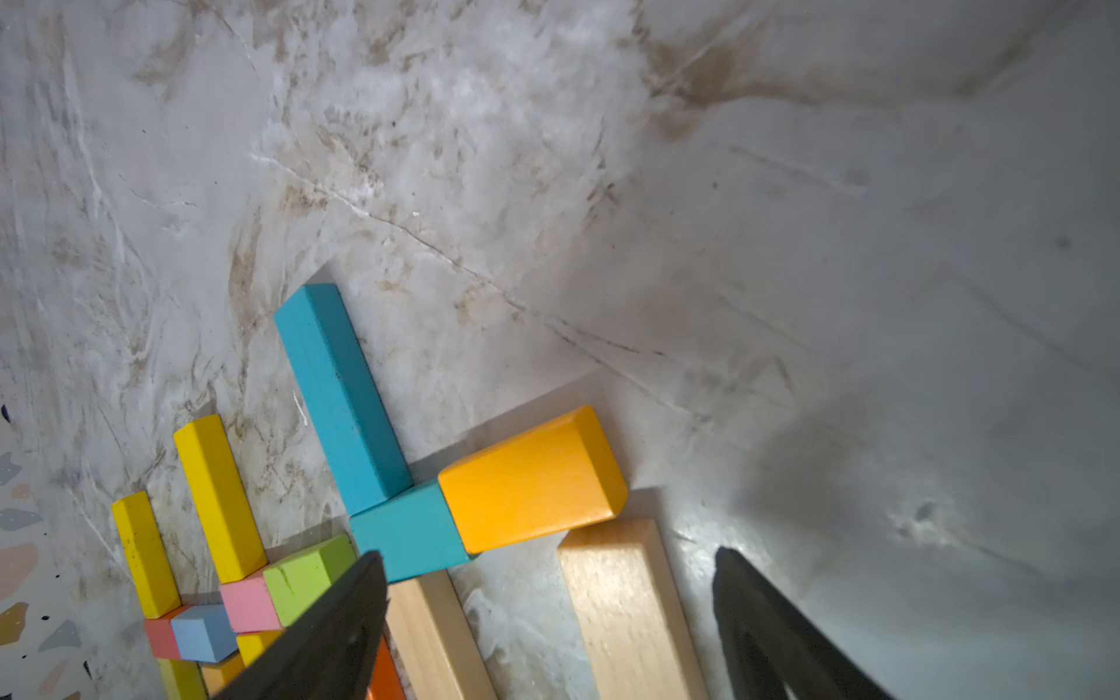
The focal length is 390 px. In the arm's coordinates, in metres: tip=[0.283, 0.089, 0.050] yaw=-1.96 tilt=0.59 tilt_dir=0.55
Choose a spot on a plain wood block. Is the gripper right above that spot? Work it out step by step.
Plain wood block: at (612, 555)
Going straight down, the gripper lands at: (590, 526)
Gap right in the image ≈ 0.006 m
Gap up in the image ≈ -0.007 m
Image right, in the arm's axes = (cos(yaw), sin(yaw)) = (cos(-1.96), sin(-1.96)) = (-0.379, -0.925)
Image up, in the arm's axes = (-sin(yaw), cos(yaw)) = (0.925, -0.379)
Move = gap right × image right + gap up × image up = 0.006 × (-0.379, -0.925) + (-0.007) × (0.925, -0.379) = (-0.009, -0.003) m
New position = tip + move = (0.283, 0.089) + (-0.009, -0.003) = (0.274, 0.086) m
Length of the move = √((-0.009)² + (-0.003)²) = 0.009 m
Lined up (within 0.02 m)? 0.009 < 0.02, so yes
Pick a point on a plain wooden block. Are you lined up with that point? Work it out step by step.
Plain wooden block: at (426, 618)
Going straight down, the gripper lands at: (590, 526)
Gap right in the image ≈ -0.070 m
Gap up in the image ≈ -0.057 m
Image right, in the arm's axes = (cos(yaw), sin(yaw)) = (cos(-1.96), sin(-1.96)) = (-0.379, -0.925)
Image up, in the arm's axes = (-sin(yaw), cos(yaw)) = (0.925, -0.379)
Move = gap right × image right + gap up × image up = -0.070 × (-0.379, -0.925) + (-0.057) × (0.925, -0.379) = (-0.026, 0.086) m
New position = tip + move = (0.283, 0.089) + (-0.026, 0.086) = (0.257, 0.175) m
Length of the move = √((-0.026)² + 0.086²) = 0.090 m
Lined up (within 0.02 m)? 0.090 ≥ 0.02, so no
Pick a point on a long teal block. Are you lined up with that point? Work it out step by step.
Long teal block: at (367, 465)
Going straight down, the gripper lands at: (590, 526)
Gap right in the image ≈ -0.096 m
Gap up in the image ≈ -0.001 m
Image right, in the arm's axes = (cos(yaw), sin(yaw)) = (cos(-1.96), sin(-1.96)) = (-0.379, -0.925)
Image up, in the arm's axes = (-sin(yaw), cos(yaw)) = (0.925, -0.379)
Move = gap right × image right + gap up × image up = -0.096 × (-0.379, -0.925) + (-0.001) × (0.925, -0.379) = (0.035, 0.089) m
New position = tip + move = (0.283, 0.089) + (0.035, 0.089) = (0.318, 0.178) m
Length of the move = √(0.035² + 0.089²) = 0.096 m
Lined up (within 0.02 m)? 0.096 ≥ 0.02, so no
